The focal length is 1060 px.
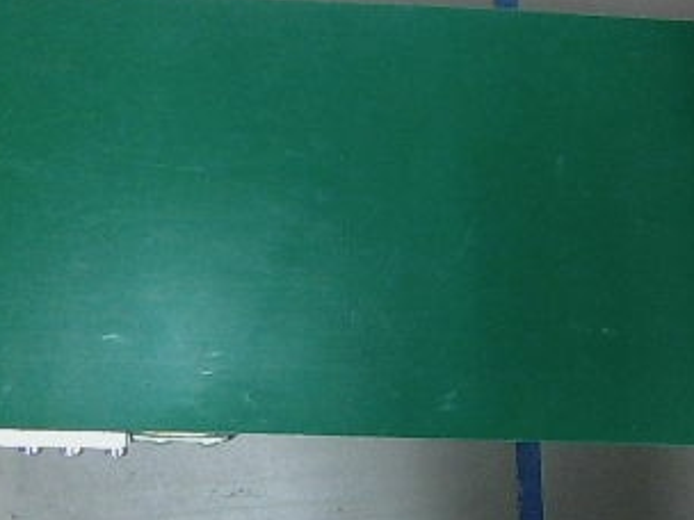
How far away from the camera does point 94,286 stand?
1.228 feet

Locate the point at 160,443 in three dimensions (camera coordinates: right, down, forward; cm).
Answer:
(-7.5, 7.5, 44.2)

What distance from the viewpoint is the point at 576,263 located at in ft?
1.198

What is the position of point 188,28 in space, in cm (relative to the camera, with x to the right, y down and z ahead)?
(-5.3, -7.9, 37.5)

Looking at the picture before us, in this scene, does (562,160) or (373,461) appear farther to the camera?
(373,461)

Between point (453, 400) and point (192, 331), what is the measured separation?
0.092m

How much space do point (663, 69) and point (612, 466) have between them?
16.6 cm

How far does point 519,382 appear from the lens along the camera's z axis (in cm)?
36.4

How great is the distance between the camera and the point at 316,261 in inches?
14.60

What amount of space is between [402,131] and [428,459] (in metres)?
0.143

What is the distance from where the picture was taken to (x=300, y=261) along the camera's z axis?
1.218ft

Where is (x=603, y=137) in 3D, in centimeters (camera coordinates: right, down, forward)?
(9.0, -4.3, 36.7)

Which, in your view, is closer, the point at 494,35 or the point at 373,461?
the point at 494,35

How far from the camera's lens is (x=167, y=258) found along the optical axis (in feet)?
1.226

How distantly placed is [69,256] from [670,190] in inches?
8.21

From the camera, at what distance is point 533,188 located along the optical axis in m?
0.368

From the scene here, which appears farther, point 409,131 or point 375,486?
point 375,486

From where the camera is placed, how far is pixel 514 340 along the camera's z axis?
365 mm

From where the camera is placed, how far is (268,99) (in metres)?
0.374

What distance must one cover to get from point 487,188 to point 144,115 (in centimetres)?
11.9

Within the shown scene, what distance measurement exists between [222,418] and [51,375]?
0.059m
